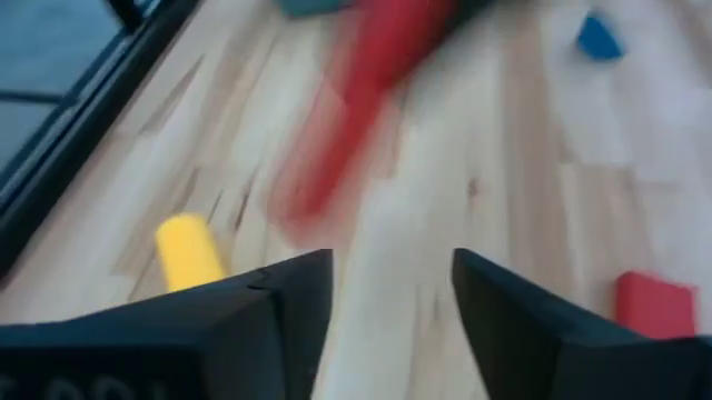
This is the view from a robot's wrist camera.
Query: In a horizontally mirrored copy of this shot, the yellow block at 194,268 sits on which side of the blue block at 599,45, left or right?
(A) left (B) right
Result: B
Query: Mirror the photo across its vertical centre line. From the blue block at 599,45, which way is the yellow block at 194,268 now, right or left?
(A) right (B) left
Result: A
